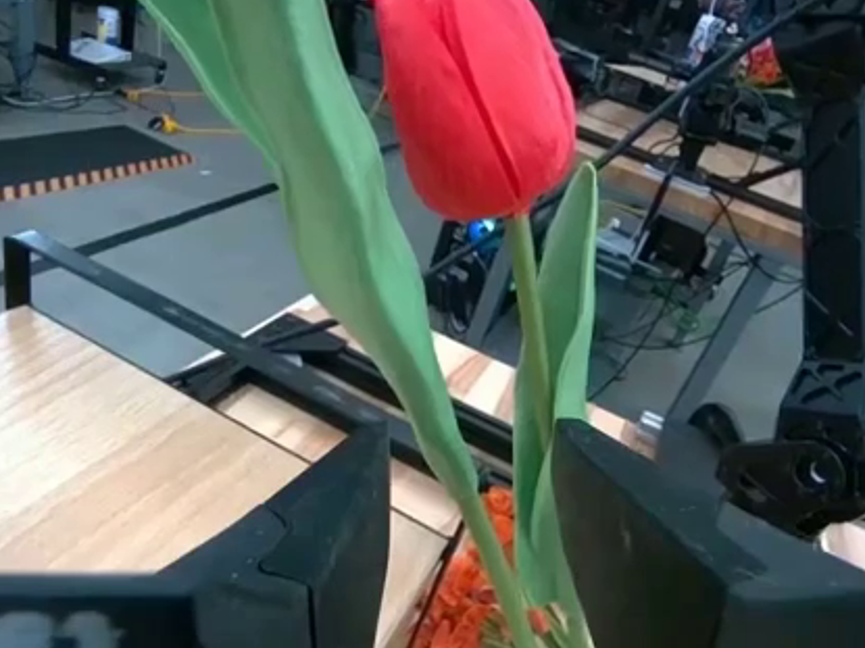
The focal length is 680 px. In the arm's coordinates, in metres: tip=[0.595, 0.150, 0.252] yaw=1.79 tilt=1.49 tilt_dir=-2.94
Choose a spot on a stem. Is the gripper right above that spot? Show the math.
Stem: pixel (540, 386)
Spot straight below the gripper: below the picture
Offset right in the picture ≈ 0.014 m
Offset up in the picture ≈ 0.023 m
Picture right, in the arm's axes = (cos(yaw), sin(yaw)) = (cos(1.79), sin(1.79)) = (-0.217, 0.976)
Picture up, in the arm's axes = (-sin(yaw), cos(yaw)) = (-0.976, -0.217)
Move = offset right × picture right + offset up × picture up = 0.014 × (-0.217, 0.976) + 0.023 × (-0.976, -0.217) = (-0.025, 0.009) m
Goal = tip + move = (0.595, 0.150) + (-0.025, 0.009) = (0.570, 0.159) m
Length of the move = √((-0.025)² + 0.009²) = 0.027 m
Lined up (within 0.02 m)? 0.027 ≥ 0.02, so no
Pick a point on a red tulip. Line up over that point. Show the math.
Red tulip: pixel (476, 80)
Spot straight below the gripper: below the picture
Offset right in the picture ≈ -0.016 m
Offset up in the picture ≈ 0.018 m
Picture right, in the arm's axes = (cos(yaw), sin(yaw)) = (cos(1.79), sin(1.79)) = (-0.217, 0.976)
Picture up, in the arm's axes = (-sin(yaw), cos(yaw)) = (-0.976, -0.217)
Move = offset right × picture right + offset up × picture up = -0.016 × (-0.217, 0.976) + 0.018 × (-0.976, -0.217) = (-0.014, -0.020) m
Goal = tip + move = (0.595, 0.150) + (-0.014, -0.020) = (0.581, 0.130) m
Length of the move = √((-0.014)² + (-0.020)²) = 0.024 m
Lined up already (within 0.02 m)? 0.024 ≥ 0.02, so no
